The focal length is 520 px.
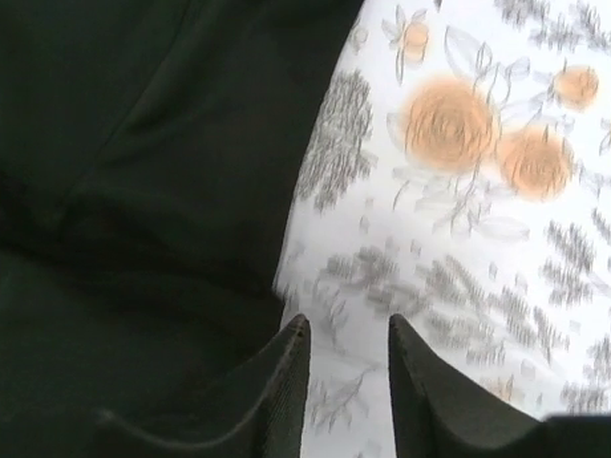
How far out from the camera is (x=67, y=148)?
24.2 centimetres

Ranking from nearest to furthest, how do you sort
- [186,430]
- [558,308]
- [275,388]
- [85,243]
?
[186,430] < [275,388] < [558,308] < [85,243]

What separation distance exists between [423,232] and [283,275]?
0.209 feet

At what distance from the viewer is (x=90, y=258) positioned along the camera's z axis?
0.778ft

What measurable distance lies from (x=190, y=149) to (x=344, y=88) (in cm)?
7.3

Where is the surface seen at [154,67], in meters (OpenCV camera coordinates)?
(-0.066, -0.071, 0.239)

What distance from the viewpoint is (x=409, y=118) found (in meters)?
0.23

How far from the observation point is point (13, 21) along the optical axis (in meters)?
0.25

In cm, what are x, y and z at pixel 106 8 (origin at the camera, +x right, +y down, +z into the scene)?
(-8.8, -9.8, 24.6)

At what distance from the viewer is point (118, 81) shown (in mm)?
241

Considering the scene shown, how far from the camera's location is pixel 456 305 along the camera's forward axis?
220mm

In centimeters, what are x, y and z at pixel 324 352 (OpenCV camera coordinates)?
(0.9, 5.4, 22.6)

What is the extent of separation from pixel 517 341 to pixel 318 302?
0.288ft

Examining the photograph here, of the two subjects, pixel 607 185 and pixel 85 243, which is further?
pixel 85 243

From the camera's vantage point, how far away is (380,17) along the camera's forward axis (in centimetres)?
23.3

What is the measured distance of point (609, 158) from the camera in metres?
0.21

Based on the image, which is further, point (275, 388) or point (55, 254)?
point (55, 254)

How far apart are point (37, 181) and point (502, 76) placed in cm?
21.0

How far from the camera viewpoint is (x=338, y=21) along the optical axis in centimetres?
22.9

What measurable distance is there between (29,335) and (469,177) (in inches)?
7.64

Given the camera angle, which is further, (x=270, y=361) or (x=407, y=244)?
(x=407, y=244)

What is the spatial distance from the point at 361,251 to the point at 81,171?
129 millimetres

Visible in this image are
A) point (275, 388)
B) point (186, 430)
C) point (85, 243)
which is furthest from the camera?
point (85, 243)
